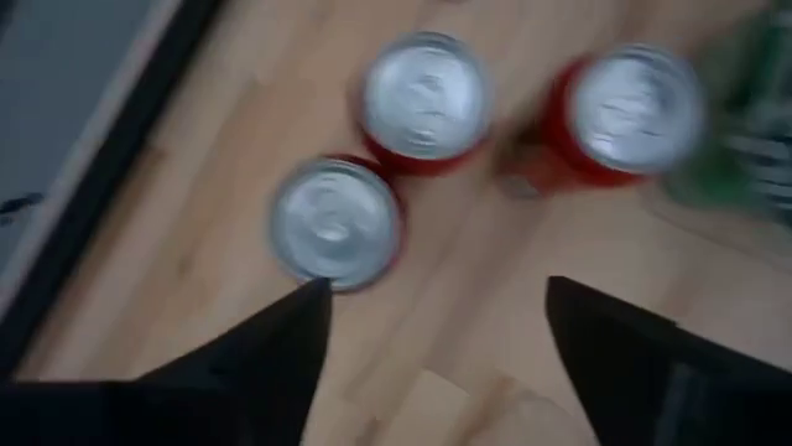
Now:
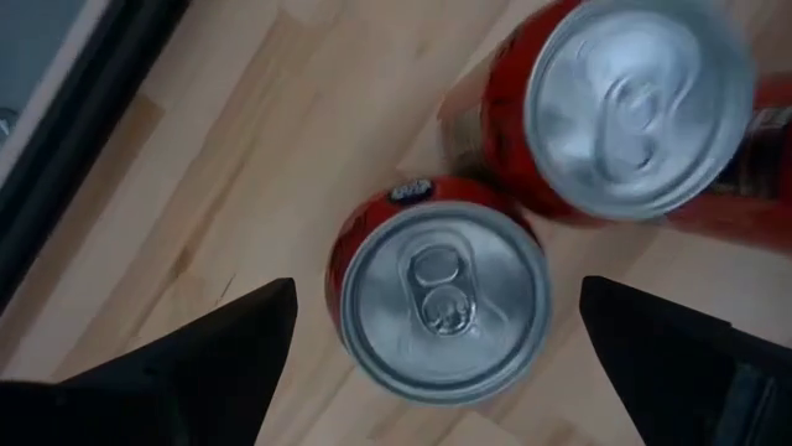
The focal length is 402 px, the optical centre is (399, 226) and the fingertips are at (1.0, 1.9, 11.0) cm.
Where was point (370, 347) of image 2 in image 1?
[290, 257]
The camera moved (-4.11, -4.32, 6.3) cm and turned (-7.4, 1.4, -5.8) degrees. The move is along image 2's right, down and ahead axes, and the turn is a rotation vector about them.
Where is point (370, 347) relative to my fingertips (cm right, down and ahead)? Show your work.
Match in image 1: (290, 257)
Lens distortion: small
With the camera's turn undone = (290, 257) rotated by (7.4, -1.4, 5.8) degrees = (279, 193)
Disparity in y = 193 − 347 = -154 px
Pixels from centre = 193 − 226 = -33 px
Depth = (focal length × move down − pixels from centre × move ahead) / disparity = (402 × (-4.32) − (-33) × 6.3) / (-154) = (-1736.64 − (-207.9)) / (-154) = -1528.74 / (-154) = 9.9 cm
Right of the camera = (x − centre x) × depth / focal length = (370 − 399) × 9.9 / 402 = -0.7 cm
Down from the camera = (y − centre y) × depth / focal length = (347 − 226) × 9.9 / 402 = 3.0 cm
Offset = (right, down, depth) − fingertips = (-0.7, 3.0, 9.9) − (1.0, 1.9, 11.0) = (-1.7, 1.1, -1.1) cm
Would closing now pinch that exact spot? yes
